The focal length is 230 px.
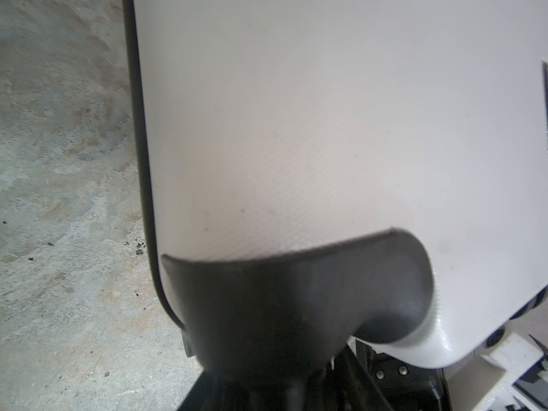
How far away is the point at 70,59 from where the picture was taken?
0.209 m

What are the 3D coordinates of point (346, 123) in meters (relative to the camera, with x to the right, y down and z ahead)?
(0.019, -0.020, 0.061)

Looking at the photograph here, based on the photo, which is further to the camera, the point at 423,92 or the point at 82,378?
the point at 82,378

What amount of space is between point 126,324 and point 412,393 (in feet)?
0.888

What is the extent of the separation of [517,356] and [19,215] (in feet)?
1.312

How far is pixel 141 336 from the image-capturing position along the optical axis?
22.6 cm

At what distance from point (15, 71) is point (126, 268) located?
17.0 centimetres

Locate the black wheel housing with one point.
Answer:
(283, 295)

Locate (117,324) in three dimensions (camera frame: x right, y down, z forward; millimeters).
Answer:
(-147, 105, 217)

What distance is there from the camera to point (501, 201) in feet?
0.312

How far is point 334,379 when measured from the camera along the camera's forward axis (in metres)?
0.061

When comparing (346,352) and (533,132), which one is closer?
(346,352)

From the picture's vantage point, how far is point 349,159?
6.0 cm

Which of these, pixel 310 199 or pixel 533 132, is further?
pixel 533 132

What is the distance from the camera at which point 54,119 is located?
20.3 cm

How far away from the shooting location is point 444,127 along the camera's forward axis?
7.9 cm

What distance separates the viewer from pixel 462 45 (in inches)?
3.49

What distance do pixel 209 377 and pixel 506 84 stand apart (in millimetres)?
162
